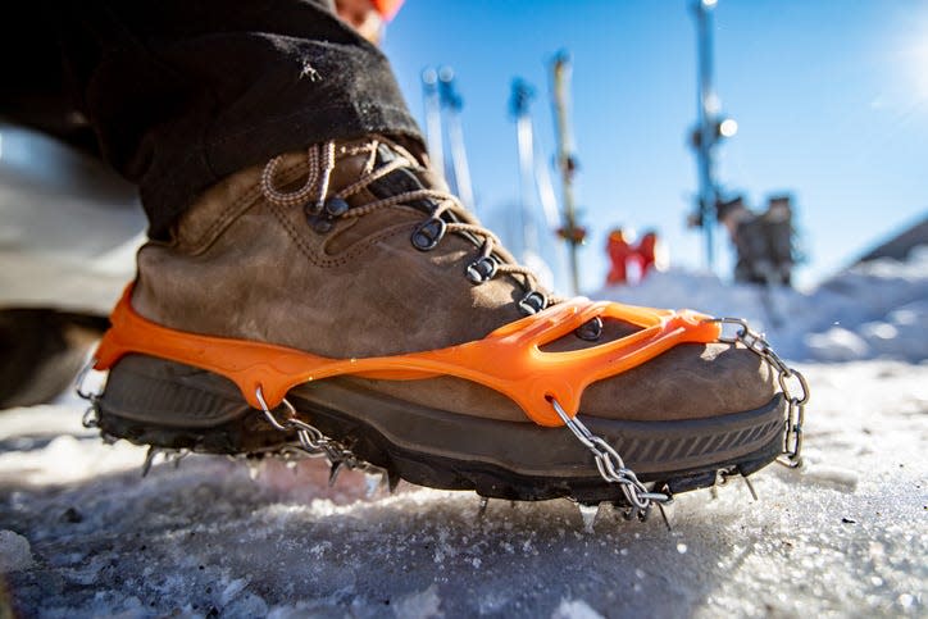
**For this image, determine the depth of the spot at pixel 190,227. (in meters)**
~0.333 meters.

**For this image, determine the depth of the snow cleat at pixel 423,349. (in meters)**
~0.279 meters.

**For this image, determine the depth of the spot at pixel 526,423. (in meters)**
~0.260 meters.

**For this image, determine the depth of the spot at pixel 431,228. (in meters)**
~0.298 meters.

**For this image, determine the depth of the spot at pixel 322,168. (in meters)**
~0.301 meters.

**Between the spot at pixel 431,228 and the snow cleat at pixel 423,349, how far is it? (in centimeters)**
~5.7 centimeters.

